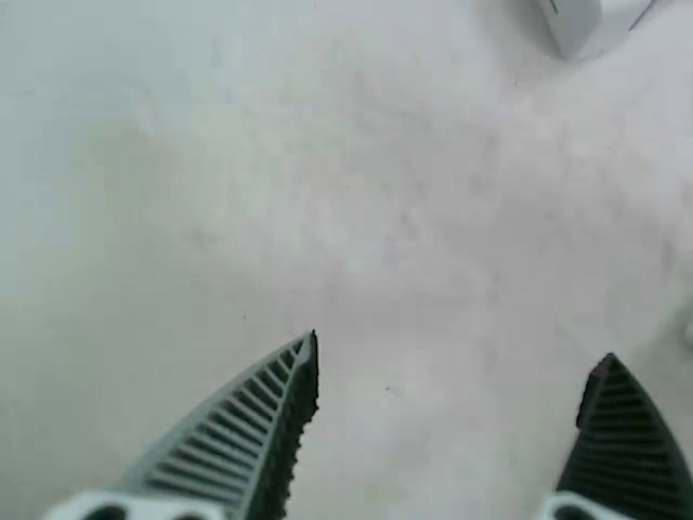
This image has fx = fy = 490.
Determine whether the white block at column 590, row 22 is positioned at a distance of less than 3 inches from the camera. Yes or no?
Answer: no
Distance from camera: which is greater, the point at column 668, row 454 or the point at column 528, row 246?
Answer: the point at column 528, row 246
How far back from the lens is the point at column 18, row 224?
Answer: 7.8 inches
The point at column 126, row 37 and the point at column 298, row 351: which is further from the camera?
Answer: the point at column 126, row 37
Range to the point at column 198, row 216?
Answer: 7.4 inches
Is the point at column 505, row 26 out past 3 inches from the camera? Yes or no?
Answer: yes
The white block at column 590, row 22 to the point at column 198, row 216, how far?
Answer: 6.0 inches
